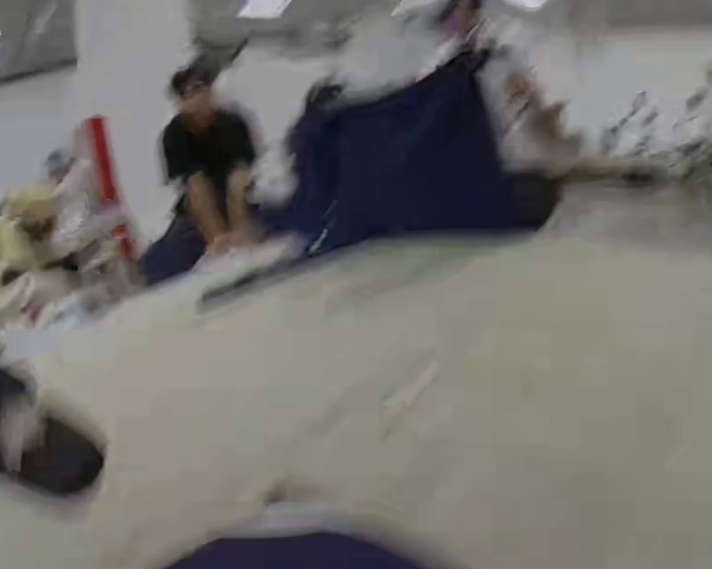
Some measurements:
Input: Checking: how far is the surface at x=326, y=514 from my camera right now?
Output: 0.318 m
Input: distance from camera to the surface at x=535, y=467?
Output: 0.315 m
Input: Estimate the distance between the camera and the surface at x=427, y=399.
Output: 0.445 m
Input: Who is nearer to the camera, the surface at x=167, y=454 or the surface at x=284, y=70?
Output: the surface at x=167, y=454
